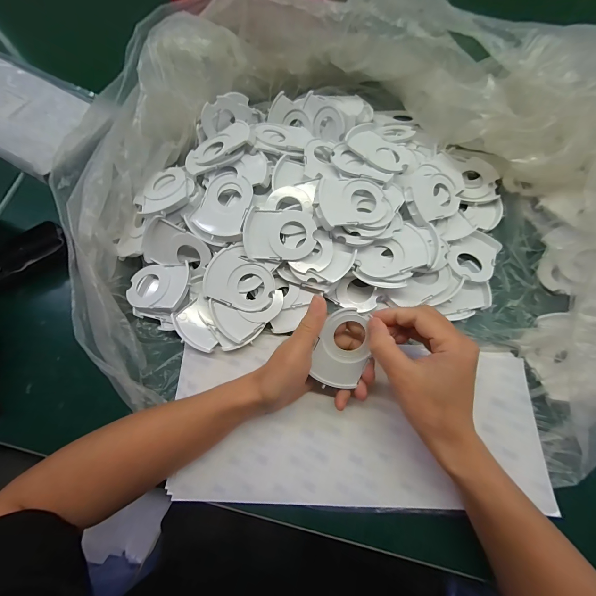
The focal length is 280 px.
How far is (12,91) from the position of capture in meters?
0.436

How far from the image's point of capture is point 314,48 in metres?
0.380

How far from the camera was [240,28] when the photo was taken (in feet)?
1.143

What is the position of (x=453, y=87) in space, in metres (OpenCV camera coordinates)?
(0.174, -0.236, 0.310)

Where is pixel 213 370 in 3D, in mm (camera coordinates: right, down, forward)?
(-93, 80, 306)

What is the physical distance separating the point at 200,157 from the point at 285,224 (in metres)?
0.145

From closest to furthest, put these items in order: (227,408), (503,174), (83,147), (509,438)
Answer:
(227,408), (509,438), (83,147), (503,174)

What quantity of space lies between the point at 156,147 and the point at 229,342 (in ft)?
0.811

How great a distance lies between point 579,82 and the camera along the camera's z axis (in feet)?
0.861

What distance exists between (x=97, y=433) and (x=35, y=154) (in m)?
0.408

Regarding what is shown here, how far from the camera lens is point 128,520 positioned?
0.906m

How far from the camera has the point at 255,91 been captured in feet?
1.304

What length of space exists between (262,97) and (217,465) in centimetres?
48.3

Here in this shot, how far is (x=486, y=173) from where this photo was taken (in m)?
0.366

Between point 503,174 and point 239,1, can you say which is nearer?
point 239,1

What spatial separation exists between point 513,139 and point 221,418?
0.421m

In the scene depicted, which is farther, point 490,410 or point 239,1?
point 239,1

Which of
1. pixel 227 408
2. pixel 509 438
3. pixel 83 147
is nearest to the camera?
pixel 227 408

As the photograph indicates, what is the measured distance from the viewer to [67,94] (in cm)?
44.6

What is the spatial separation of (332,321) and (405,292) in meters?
0.111

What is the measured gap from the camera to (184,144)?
0.355 m

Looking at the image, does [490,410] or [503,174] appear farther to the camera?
[503,174]

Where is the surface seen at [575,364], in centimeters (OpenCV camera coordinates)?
(25.7, 6.1, 25.7)
